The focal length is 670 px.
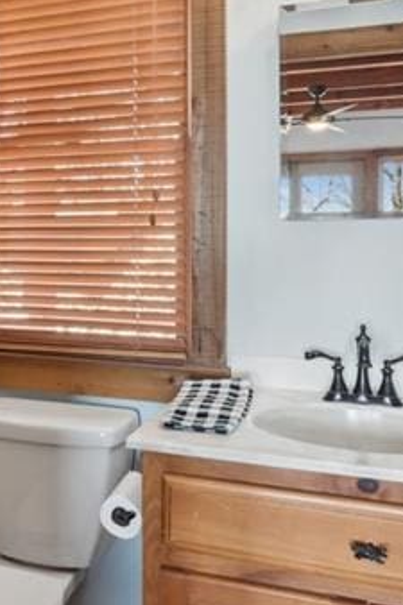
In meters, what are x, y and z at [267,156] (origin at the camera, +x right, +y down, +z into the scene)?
(0.16, -0.37, 1.74)

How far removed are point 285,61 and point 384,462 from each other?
3.28 feet

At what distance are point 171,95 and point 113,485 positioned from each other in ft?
3.35

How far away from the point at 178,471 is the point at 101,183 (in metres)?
0.88

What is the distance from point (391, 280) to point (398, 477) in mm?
616

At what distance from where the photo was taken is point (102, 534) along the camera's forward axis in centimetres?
170

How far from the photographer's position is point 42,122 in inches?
74.0

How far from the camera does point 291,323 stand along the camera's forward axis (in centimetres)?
176

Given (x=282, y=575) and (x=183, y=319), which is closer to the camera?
(x=282, y=575)

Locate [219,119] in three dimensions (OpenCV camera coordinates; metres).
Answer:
(0.04, -0.48, 1.75)

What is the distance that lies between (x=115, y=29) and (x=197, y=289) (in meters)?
0.75

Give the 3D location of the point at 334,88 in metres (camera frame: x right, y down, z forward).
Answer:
(0.32, -0.52, 1.69)

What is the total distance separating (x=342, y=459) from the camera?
1.25m

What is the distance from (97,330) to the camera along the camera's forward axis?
1901 millimetres

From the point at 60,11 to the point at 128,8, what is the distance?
8.1 inches

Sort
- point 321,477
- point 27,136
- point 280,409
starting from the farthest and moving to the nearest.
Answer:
1. point 27,136
2. point 280,409
3. point 321,477

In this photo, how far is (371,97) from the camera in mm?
1674

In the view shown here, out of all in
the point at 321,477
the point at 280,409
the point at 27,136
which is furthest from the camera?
the point at 27,136

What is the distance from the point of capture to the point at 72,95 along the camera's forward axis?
185 cm

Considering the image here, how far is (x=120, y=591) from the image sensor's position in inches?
75.8

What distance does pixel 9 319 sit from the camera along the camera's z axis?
77.2 inches

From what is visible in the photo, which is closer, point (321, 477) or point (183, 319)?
point (321, 477)

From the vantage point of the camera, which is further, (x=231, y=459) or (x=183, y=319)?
(x=183, y=319)
